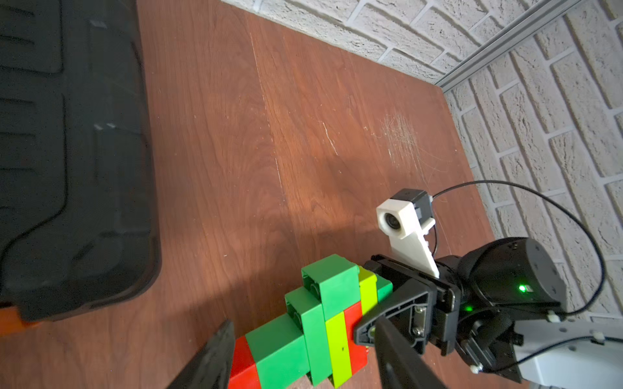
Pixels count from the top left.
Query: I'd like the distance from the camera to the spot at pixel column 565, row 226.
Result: Looks like 492 millimeters.
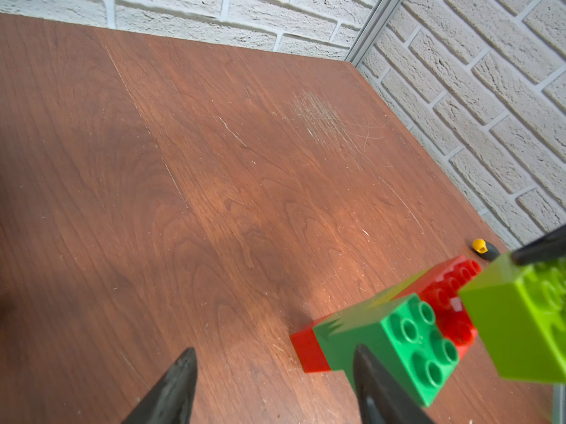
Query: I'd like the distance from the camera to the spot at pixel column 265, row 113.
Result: Looks like 367 millimeters.
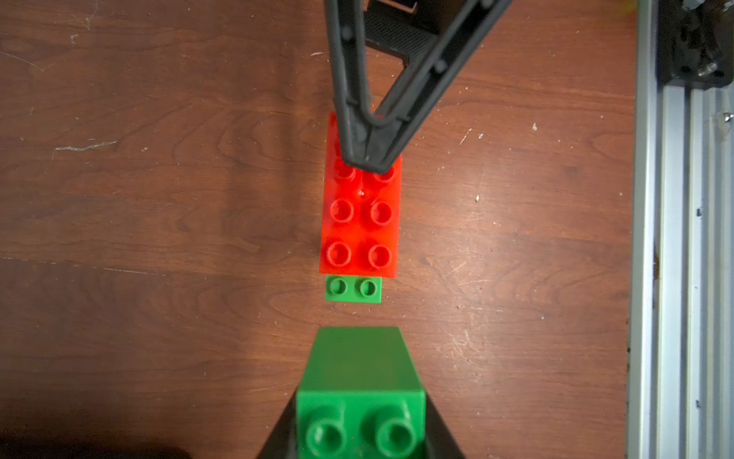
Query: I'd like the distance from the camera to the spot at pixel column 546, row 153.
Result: Looks like 255 millimeters.
